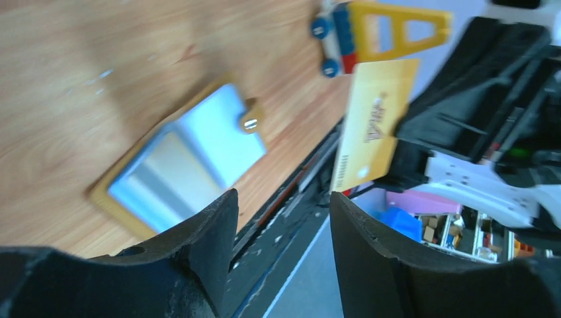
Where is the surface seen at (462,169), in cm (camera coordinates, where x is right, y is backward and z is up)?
(28.9, -46.4, -1.2)

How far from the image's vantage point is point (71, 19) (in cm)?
17.9

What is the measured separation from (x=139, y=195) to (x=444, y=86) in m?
0.240

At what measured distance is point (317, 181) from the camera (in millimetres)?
489

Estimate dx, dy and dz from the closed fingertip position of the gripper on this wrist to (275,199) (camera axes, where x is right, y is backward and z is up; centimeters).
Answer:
(-1.3, -25.1, -3.5)

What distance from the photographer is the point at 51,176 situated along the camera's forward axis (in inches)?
7.19

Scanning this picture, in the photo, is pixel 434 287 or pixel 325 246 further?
pixel 325 246

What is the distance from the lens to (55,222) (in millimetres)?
188

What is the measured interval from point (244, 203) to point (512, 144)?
0.876 ft

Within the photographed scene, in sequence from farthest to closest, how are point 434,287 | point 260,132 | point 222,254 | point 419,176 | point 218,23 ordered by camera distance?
point 419,176, point 260,132, point 218,23, point 222,254, point 434,287

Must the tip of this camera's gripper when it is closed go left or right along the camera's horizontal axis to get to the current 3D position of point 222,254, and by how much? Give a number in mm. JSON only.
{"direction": "left", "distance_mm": 23}

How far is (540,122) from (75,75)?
339mm

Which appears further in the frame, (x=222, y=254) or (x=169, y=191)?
(x=169, y=191)

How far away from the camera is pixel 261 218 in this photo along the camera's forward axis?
380 mm

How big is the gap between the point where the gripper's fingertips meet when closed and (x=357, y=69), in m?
0.074

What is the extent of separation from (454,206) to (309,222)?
1.771 feet

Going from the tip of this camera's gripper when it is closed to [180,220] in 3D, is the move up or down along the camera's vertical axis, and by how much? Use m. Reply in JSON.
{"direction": "down", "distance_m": 0.035}

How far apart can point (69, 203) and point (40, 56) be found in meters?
0.094

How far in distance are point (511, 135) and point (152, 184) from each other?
280mm

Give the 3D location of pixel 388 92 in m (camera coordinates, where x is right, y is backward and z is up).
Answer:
(0.059, -0.165, 0.040)

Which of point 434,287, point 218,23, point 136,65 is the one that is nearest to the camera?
point 434,287

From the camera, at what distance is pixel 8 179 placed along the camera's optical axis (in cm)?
16.6

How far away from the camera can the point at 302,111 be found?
1.373 feet

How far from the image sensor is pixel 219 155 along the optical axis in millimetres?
274

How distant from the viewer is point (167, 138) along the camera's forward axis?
0.769ft

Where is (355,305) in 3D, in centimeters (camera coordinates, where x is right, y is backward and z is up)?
(2.3, -9.4, -4.7)

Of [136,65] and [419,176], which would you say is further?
[419,176]
